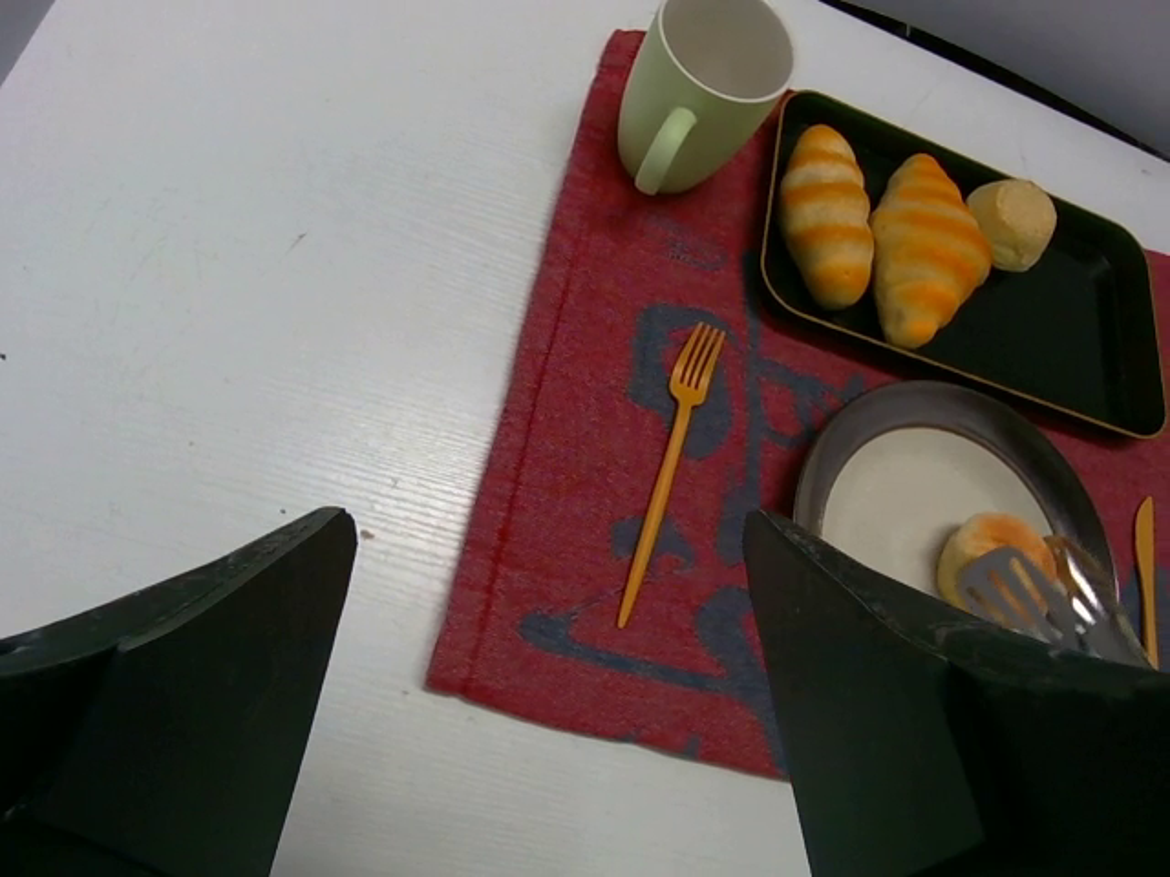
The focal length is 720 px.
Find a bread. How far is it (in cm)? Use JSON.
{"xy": [823, 187], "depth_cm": 44.3}
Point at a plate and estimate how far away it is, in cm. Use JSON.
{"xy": [920, 455], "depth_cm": 44.0}
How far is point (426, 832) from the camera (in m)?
0.329
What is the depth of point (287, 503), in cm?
35.2
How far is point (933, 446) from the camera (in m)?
0.443
